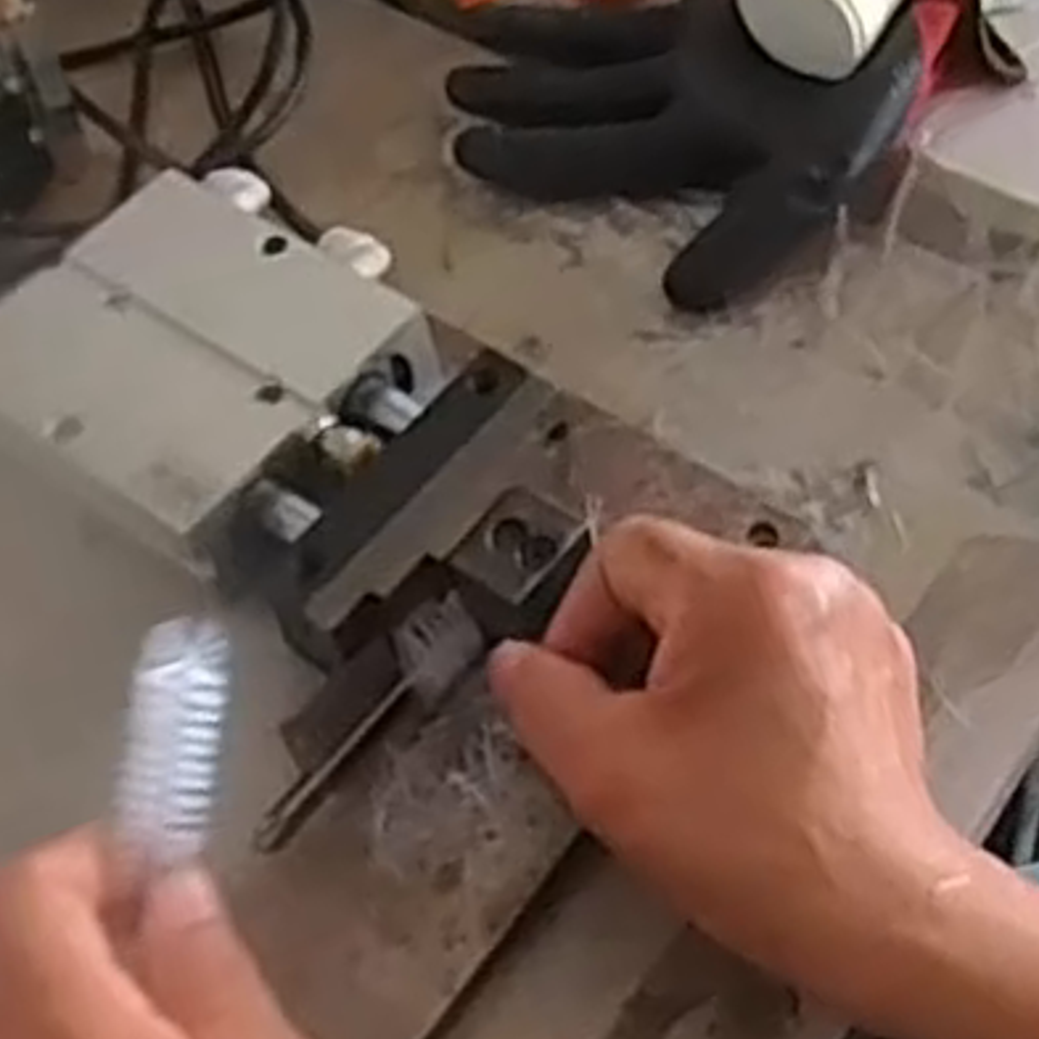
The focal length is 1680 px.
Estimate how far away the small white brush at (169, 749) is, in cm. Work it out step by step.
Edges: (192, 614), (152, 877)
Real size across the view: about 6.1 cm
Apparent size = sqrt((192 - 152)^2 + (877 - 614)^2) = 266 px
Depth = focal length * real size / apparent size = 1680 * 6.1 / 266 = 38.5 cm
